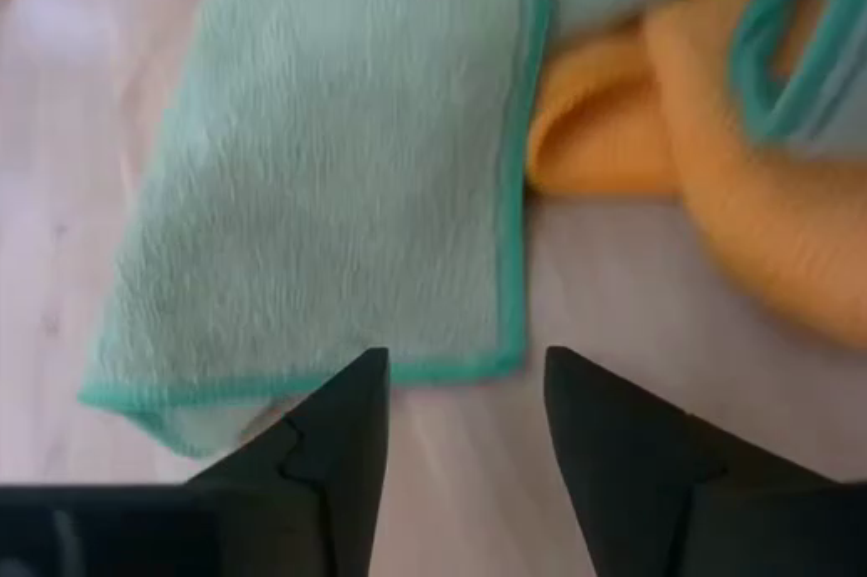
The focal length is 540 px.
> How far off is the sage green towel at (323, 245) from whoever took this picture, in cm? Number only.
13.7
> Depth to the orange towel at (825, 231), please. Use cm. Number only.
8.6
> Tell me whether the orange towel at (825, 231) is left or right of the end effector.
right
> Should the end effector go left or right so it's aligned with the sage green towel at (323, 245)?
left
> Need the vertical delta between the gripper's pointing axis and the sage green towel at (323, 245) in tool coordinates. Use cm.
1.7 up
